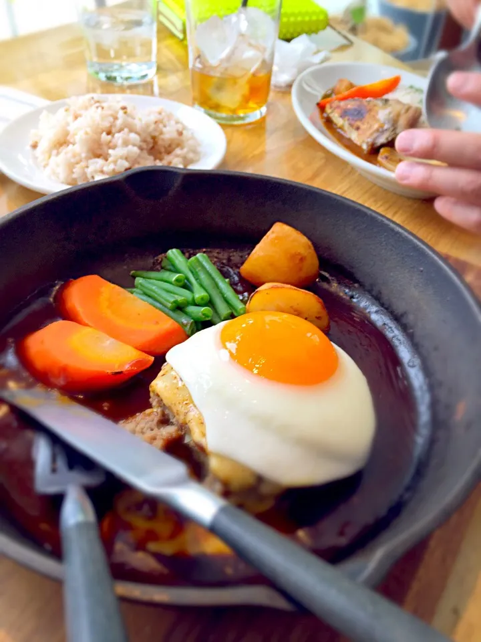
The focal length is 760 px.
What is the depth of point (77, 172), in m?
0.488
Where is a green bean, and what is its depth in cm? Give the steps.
Position in the image: (169, 312)
Edge pixels: (133, 289), (195, 329)
Size in pixels = √((195 − 133)² + (329 − 289)²) = 74 px
Real size ≈ 3.9 cm
Depth = focal length × real size ÷ size in pixels = 760 × 3.9 ÷ 74 = 40.1 cm
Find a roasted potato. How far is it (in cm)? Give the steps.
Position in the image: (290, 303)
Edge pixels: (251, 294), (328, 315)
Size in pixels = √((328 − 251)² + (315 − 294)²) = 80 px
Real size ≈ 4.2 cm
Depth = focal length × real size ÷ size in pixels = 760 × 4.2 ÷ 80 = 39.9 cm
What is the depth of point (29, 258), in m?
0.396
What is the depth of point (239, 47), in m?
0.571
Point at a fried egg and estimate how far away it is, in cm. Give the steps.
Position in the image: (278, 398)
Edge pixels: (188, 340), (367, 456)
Size in pixels = √((367 − 188)² + (456 − 340)²) = 213 px
Real size ≈ 9.7 cm
Depth = focal length × real size ÷ size in pixels = 760 × 9.7 ÷ 213 = 34.6 cm
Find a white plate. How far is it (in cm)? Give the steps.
Position in the image: (316, 126)
Edge pixels: (317, 66), (411, 197)
Size in pixels = √((411 − 317)² + (197 − 66)²) = 161 px
Real size ≈ 12.8 cm
Depth = focal length × real size ÷ size in pixels = 760 × 12.8 ÷ 161 = 60.4 cm
